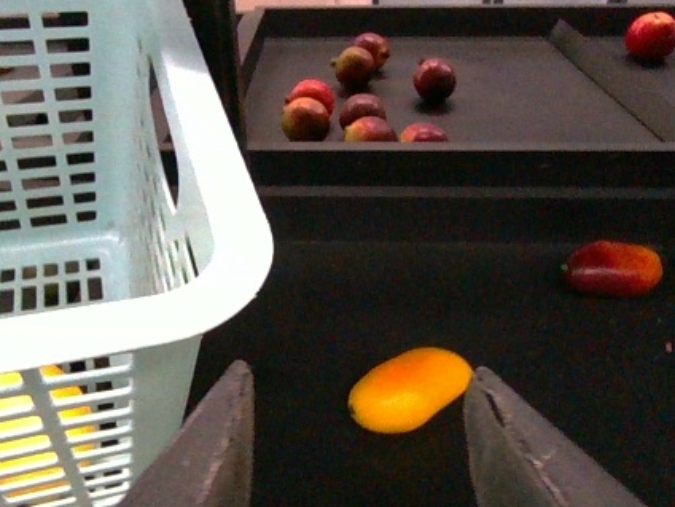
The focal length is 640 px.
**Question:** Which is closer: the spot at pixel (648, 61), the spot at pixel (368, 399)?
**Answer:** The spot at pixel (368, 399) is closer to the camera.

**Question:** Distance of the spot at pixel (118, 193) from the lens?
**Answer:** Around 415 mm.

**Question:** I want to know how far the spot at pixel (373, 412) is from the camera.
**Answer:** Approximately 576 mm.

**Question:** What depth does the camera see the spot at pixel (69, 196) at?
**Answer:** Roughly 411 mm.

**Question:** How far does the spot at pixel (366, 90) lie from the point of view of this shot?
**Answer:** Maybe 1154 mm.

